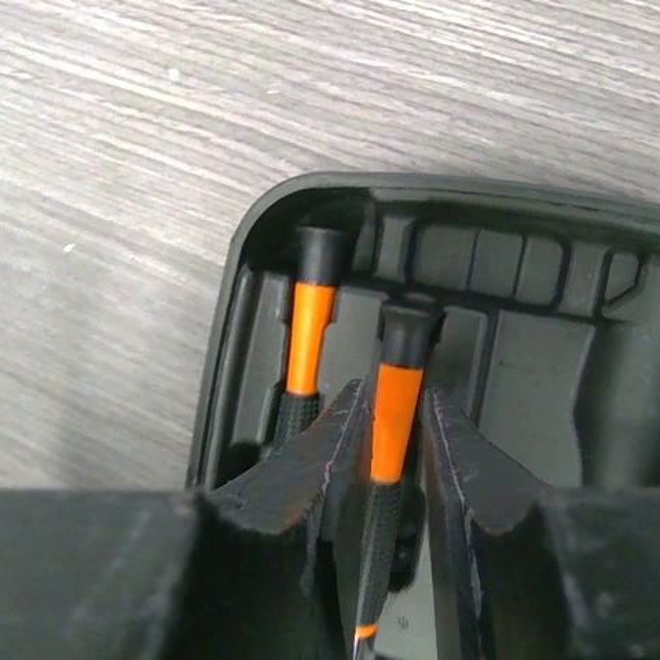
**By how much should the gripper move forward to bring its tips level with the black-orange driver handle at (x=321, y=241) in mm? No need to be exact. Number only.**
42

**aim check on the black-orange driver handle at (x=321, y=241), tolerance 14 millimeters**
no

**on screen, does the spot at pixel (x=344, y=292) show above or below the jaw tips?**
above

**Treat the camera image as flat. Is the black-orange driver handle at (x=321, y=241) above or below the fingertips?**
above

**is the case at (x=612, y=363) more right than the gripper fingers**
yes

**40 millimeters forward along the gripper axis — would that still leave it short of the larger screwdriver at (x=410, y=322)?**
no

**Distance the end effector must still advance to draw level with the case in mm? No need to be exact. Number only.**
15

